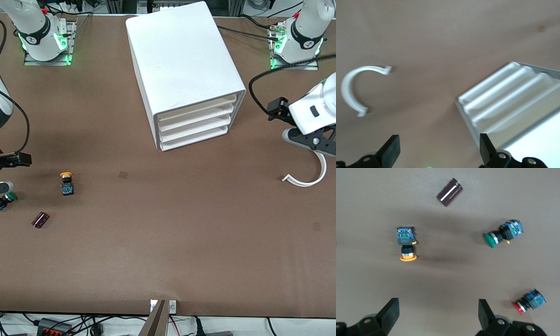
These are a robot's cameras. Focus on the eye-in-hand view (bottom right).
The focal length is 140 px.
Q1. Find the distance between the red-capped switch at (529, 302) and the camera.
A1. 37 cm

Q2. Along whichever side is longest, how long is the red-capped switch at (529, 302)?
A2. 8 cm

